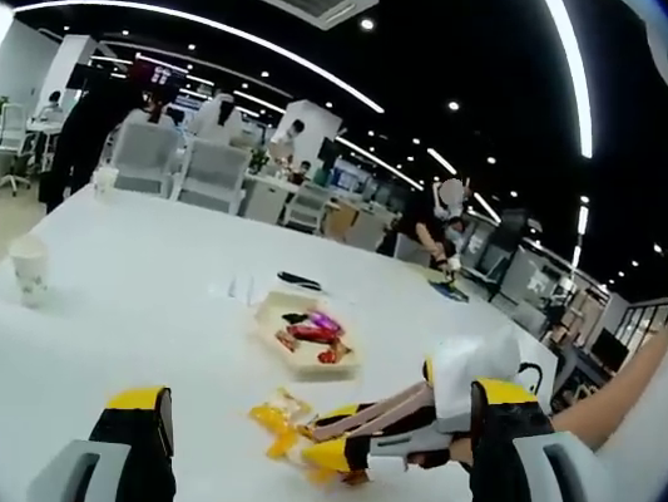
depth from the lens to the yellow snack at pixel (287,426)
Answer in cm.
25.0 cm
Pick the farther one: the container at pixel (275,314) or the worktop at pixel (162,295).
The container
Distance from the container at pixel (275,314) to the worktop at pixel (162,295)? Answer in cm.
20.9 cm
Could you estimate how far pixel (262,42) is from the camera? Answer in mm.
2696 mm
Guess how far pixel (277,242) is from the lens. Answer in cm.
90.9 cm
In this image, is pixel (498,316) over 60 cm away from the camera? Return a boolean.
True
